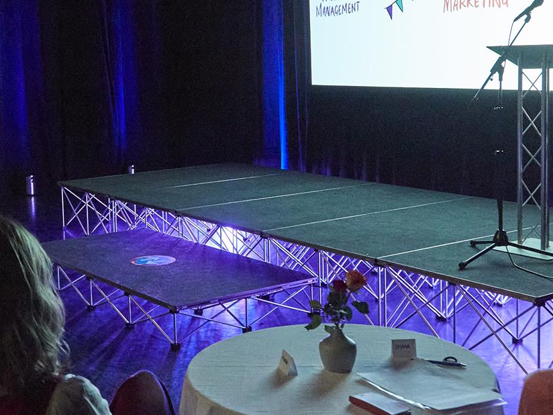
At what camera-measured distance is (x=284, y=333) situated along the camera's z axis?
2805 mm

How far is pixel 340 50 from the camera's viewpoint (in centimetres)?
747

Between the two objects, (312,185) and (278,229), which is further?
(312,185)

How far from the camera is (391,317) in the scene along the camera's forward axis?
5.05 metres

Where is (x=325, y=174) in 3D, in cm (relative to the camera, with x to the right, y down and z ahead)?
(42, -30, 790)

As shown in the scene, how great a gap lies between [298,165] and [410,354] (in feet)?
18.7

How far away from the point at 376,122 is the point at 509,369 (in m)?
3.47

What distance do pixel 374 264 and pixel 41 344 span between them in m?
2.88

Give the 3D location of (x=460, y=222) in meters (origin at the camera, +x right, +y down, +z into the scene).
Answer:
(1.08, 0.08, 5.43)

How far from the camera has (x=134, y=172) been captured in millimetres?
9315

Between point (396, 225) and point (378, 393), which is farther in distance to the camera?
point (396, 225)

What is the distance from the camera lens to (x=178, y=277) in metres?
4.70

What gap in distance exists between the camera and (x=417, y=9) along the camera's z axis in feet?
22.0

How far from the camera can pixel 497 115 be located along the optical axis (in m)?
4.21

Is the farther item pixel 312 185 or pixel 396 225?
pixel 312 185

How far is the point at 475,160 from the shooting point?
21.8 feet

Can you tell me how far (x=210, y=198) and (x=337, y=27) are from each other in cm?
208

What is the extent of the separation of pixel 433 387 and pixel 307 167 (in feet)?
19.1

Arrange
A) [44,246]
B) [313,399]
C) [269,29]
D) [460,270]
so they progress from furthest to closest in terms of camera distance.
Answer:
1. [269,29]
2. [44,246]
3. [460,270]
4. [313,399]

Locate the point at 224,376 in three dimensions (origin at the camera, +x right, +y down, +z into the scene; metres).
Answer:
(-0.14, 0.45, 2.41)

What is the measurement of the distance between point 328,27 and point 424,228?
9.43ft

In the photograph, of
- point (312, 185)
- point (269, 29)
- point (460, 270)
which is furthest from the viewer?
point (269, 29)

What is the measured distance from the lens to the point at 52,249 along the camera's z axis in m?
5.42
